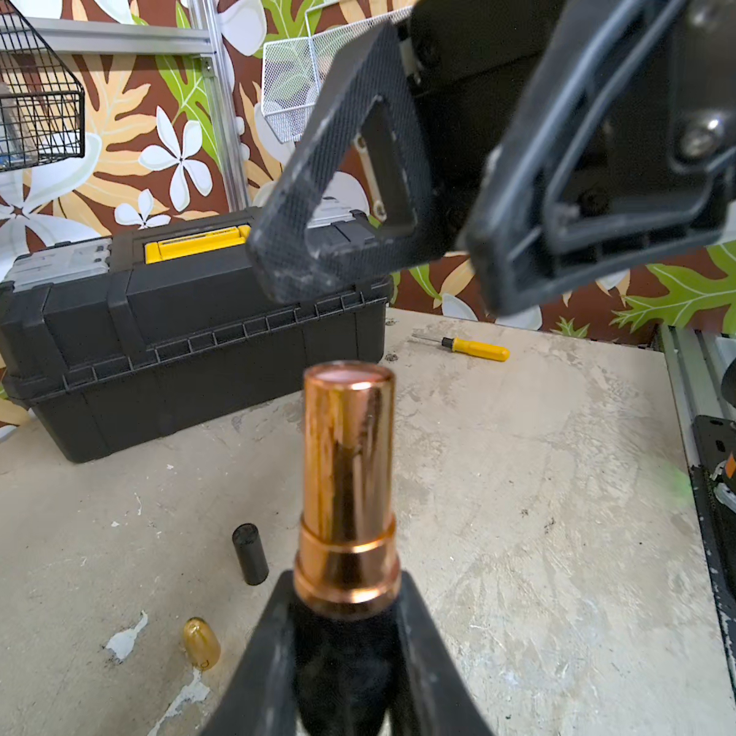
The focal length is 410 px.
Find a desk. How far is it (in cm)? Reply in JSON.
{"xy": [560, 485], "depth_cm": 38.8}
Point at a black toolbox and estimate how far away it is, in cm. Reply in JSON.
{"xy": [178, 343], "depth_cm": 42.5}
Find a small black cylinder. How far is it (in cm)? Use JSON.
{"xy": [249, 554], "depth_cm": 31.3}
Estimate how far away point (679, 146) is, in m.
0.09
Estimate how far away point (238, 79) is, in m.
0.72
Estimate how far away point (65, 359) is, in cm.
39.1
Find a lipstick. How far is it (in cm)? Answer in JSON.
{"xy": [348, 472], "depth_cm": 6.6}
